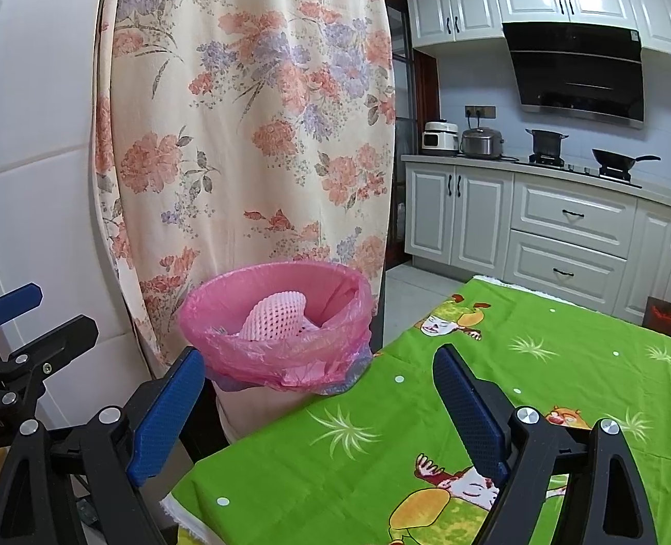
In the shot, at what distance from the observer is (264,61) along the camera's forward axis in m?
0.469

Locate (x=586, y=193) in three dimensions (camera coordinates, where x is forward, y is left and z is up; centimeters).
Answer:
(120.6, -128.0, 38.8)

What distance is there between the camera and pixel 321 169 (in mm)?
638

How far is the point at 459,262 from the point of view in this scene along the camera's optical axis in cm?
192.9

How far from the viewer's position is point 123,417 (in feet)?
0.215

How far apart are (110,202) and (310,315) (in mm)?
363

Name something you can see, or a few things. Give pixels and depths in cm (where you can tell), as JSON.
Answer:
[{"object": "table", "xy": [550, 390], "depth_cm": 29.4}, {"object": "foam net", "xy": [276, 321]}]

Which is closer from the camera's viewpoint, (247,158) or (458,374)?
(458,374)

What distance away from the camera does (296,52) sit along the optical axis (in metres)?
0.523

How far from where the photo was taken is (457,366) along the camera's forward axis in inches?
3.89

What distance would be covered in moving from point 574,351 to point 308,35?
29.00 inches

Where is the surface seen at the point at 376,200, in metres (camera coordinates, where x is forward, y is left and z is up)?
(0.776, -0.102, 0.178)

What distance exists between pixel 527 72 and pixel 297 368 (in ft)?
7.054

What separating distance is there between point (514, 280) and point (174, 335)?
1779 millimetres

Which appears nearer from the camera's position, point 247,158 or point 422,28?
point 247,158

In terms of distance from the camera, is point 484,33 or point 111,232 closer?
point 111,232

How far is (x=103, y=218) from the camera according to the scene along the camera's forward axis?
354 mm

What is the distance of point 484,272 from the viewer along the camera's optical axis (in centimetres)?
181.2
